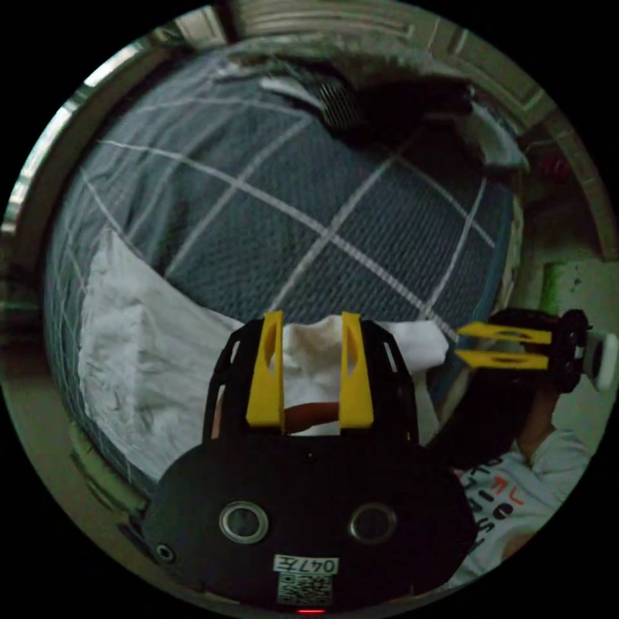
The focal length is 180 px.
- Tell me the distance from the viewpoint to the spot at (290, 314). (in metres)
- 0.190 m.
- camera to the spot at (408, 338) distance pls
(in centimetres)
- 17.9 cm.
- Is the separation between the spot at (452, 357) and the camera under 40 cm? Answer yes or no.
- Yes.
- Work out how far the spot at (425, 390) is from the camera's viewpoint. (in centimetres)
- 18.0 cm.
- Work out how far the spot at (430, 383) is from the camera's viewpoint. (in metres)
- 0.180 m.
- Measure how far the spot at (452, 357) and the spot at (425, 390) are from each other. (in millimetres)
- 54 mm.
